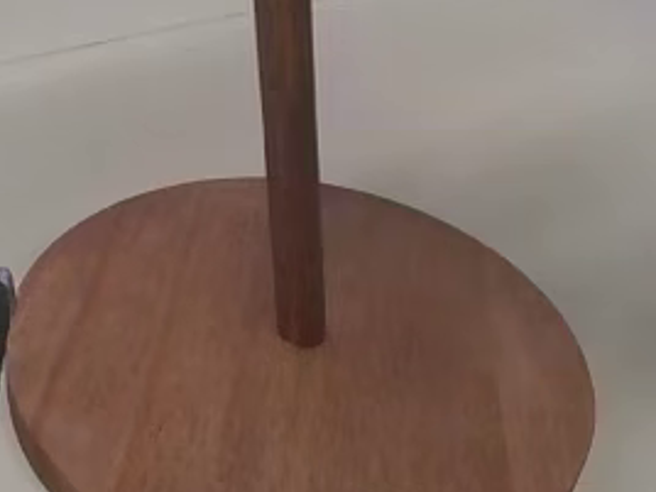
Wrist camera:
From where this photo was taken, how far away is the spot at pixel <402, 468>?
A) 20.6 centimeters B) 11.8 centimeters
A)
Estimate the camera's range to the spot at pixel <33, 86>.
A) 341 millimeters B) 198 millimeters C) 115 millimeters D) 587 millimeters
A)
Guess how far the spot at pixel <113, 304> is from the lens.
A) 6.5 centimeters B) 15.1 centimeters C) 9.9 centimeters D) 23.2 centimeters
D)
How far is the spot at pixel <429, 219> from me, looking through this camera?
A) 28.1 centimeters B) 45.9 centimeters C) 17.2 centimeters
A)
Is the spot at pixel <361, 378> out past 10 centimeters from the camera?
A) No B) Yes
B)
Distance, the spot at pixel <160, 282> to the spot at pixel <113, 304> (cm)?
1.4 centimeters
